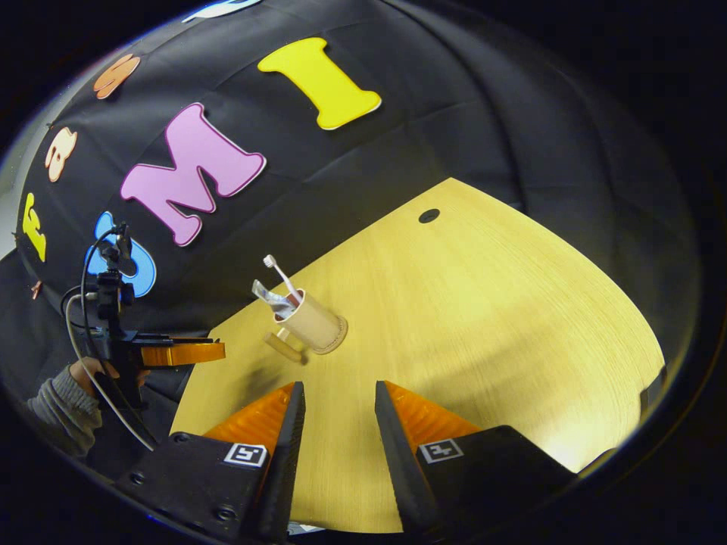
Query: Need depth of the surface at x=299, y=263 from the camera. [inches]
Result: 28.5 in
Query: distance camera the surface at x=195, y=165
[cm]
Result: 43.6 cm
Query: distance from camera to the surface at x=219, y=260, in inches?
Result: 25.0 in
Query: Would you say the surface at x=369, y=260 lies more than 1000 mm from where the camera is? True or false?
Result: false
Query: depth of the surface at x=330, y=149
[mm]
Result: 508 mm
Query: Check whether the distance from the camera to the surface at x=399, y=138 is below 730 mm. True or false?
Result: true
